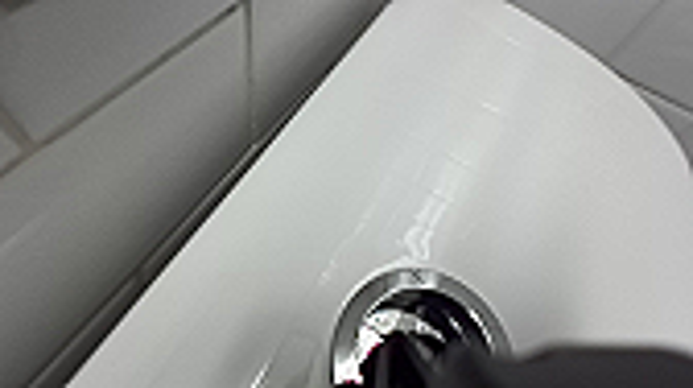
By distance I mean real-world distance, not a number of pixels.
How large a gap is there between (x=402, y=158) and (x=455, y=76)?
0.231ft

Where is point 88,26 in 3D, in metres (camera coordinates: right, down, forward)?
(-0.057, -0.040, 0.082)

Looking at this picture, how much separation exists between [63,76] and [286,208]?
10.6 centimetres

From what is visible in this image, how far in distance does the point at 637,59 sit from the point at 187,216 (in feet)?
1.033

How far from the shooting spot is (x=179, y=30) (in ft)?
0.353

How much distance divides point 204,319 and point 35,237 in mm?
65

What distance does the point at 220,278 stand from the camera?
15.0 cm

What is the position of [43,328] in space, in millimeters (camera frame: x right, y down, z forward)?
(-99, 41, 122)

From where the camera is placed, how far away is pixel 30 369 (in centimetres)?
12.7

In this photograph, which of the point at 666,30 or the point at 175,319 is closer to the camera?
the point at 175,319

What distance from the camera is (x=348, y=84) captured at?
227 mm

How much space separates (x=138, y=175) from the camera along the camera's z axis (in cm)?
12.5

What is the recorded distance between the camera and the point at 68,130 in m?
0.092

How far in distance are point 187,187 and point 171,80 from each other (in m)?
0.055

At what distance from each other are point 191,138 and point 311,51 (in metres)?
0.092

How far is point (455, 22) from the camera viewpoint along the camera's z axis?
25.7 cm

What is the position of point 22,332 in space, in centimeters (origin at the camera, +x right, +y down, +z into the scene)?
(-10.0, 4.0, 11.5)

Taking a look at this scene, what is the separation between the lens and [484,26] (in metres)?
0.271

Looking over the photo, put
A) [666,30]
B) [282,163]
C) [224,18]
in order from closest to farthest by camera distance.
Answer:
[224,18] < [282,163] < [666,30]

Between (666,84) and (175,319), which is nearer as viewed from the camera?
(175,319)

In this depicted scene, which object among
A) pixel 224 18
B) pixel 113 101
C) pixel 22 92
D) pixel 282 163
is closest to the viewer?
pixel 22 92

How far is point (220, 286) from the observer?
14.9cm

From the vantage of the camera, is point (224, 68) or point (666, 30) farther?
point (666, 30)
